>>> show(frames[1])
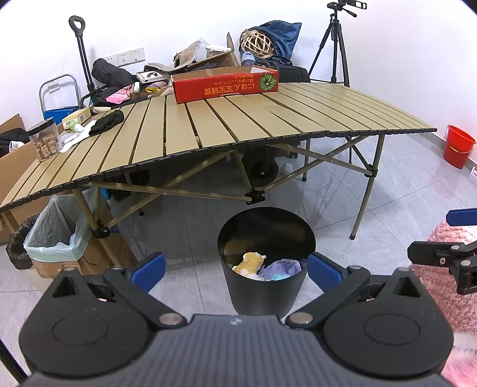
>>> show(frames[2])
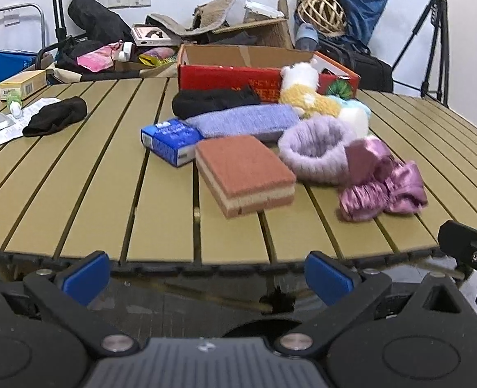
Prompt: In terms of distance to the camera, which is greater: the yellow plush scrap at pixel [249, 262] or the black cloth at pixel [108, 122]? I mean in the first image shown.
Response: the yellow plush scrap

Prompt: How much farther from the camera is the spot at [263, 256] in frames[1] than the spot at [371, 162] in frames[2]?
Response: 37.4 centimeters

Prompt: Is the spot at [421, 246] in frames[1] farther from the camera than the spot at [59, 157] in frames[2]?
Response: nope

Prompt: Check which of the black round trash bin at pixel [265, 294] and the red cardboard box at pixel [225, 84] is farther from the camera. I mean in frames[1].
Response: the red cardboard box

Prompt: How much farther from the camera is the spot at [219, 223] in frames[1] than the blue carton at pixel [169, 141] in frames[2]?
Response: 57.7 centimeters

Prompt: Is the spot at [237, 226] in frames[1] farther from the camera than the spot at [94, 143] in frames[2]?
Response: yep

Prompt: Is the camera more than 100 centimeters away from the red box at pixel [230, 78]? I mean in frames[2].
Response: nope

